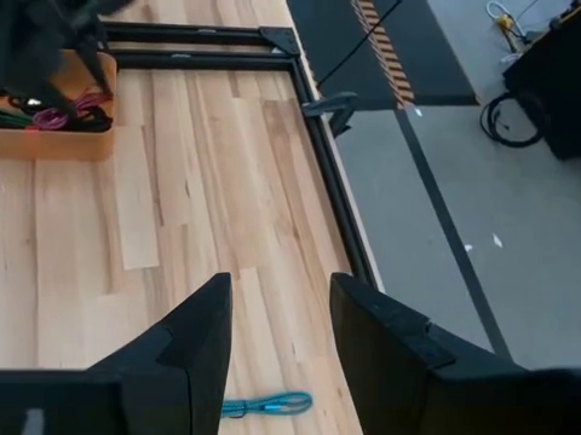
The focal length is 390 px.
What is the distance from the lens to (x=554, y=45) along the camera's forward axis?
208.0cm

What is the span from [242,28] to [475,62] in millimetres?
2148

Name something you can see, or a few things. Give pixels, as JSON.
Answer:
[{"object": "maroon cable", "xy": [52, 119]}]

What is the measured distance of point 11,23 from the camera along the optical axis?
24.4 cm

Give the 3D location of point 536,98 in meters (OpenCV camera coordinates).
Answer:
(1.296, -0.632, 2.228)

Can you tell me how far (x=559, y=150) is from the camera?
2237 mm

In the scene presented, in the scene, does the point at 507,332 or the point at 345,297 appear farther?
the point at 507,332

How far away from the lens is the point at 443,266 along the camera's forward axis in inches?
65.95

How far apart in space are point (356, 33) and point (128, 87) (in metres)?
1.853

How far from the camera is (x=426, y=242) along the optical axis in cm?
169.6

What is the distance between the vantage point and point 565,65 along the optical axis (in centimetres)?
207.3

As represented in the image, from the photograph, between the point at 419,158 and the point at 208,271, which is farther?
the point at 419,158

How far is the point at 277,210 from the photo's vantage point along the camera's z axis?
547mm

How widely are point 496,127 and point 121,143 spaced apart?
2143 mm

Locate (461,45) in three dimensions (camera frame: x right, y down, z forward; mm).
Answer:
(988, -1006, 2406)

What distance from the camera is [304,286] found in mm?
514

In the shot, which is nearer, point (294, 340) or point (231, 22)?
point (294, 340)

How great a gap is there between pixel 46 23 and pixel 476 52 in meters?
2.635
